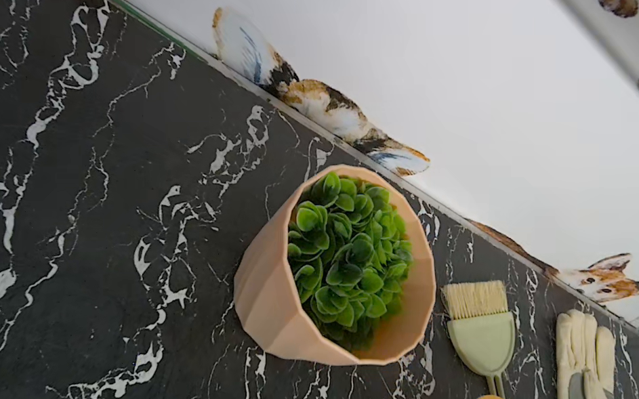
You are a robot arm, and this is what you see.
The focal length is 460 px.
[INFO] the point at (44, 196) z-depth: 33.8 cm.
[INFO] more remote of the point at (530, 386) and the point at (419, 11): The point at (530, 386).
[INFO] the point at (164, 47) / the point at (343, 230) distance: 24.7 cm.
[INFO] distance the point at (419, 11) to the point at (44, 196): 32.7 cm.
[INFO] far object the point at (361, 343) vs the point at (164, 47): The point at (164, 47).
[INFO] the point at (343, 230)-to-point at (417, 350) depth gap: 15.6 cm.
